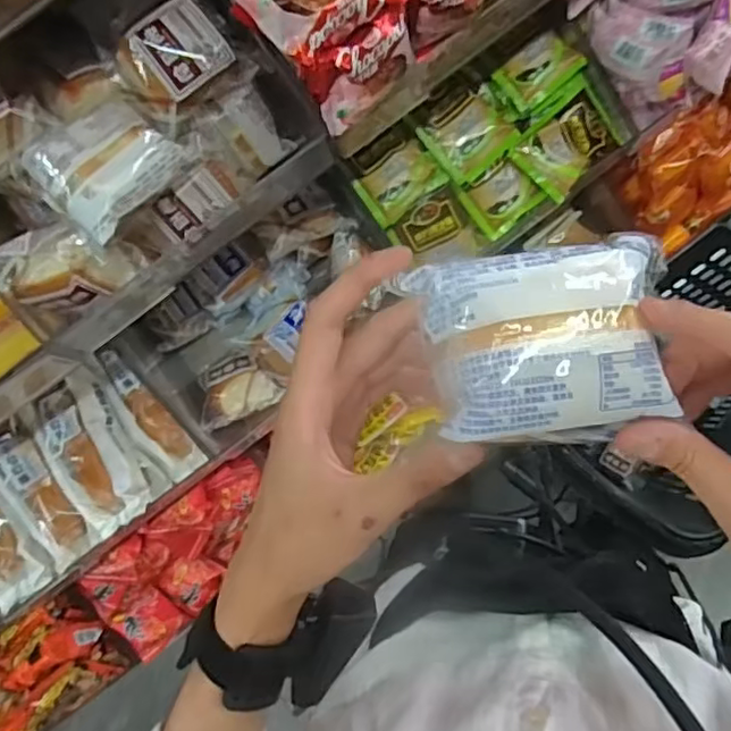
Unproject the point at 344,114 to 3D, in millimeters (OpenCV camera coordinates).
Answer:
(-17, -208, 562)

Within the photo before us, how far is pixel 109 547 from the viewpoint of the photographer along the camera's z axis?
0.869 m

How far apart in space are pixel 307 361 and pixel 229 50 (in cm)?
37.3

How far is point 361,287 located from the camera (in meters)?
0.302

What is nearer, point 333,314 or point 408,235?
point 333,314

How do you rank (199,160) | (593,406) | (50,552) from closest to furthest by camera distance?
(593,406), (199,160), (50,552)

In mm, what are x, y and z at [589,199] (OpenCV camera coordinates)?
(321, -238, 968)

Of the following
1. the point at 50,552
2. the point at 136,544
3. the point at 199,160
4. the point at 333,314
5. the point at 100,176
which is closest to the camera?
the point at 333,314

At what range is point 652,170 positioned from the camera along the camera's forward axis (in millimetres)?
854

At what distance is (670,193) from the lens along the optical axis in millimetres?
876

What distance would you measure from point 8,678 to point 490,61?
94.3 cm

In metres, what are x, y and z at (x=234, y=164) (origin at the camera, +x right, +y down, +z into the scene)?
(-0.122, -0.189, 0.641)

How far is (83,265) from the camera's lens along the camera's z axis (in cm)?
57.4

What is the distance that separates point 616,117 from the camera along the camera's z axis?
76.2 centimetres

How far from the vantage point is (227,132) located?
0.621 metres

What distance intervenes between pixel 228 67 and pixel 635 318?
17.03 inches

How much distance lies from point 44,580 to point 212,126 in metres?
0.536

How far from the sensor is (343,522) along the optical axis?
12.16 inches

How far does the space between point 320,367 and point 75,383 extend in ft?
1.884

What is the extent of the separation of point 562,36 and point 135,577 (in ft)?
2.764

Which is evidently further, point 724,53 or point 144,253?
point 724,53

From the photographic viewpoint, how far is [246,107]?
61.4 cm

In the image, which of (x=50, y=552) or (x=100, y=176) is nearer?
(x=100, y=176)
